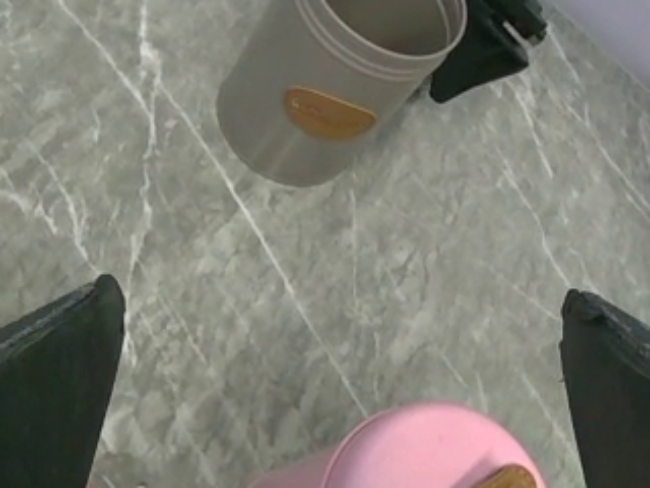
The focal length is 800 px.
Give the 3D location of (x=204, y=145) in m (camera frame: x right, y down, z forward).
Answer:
(-0.080, -0.066, 0.536)

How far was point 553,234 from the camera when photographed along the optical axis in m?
0.64

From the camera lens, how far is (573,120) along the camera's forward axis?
27.79 inches

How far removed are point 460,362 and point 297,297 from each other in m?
0.12

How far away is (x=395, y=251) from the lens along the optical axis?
56.6 centimetres

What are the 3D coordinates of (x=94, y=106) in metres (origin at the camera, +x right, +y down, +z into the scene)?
(-0.147, -0.088, 0.514)

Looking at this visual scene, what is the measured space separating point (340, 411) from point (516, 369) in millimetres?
146

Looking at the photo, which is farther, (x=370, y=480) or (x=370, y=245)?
(x=370, y=245)

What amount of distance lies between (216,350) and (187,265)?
0.06 m

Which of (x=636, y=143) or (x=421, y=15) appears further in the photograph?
(x=636, y=143)

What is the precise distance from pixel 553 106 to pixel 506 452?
1.431 feet

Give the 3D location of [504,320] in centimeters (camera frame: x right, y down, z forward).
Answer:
(13.3, 5.6, 58.2)

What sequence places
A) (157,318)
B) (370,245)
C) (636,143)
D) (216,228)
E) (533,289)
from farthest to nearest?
(636,143), (533,289), (370,245), (216,228), (157,318)

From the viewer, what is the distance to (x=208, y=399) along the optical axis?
46.9 cm

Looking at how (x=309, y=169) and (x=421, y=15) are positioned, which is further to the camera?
(x=309, y=169)

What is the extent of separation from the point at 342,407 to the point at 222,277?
110 mm

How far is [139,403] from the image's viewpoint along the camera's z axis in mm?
452

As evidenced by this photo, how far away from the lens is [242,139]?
1.738 feet

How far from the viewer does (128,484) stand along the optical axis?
43.4cm

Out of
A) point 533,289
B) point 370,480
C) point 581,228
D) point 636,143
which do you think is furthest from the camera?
point 636,143

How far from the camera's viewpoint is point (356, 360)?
519 mm

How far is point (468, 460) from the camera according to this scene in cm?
33.4

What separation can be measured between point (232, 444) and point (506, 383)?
20.6 centimetres
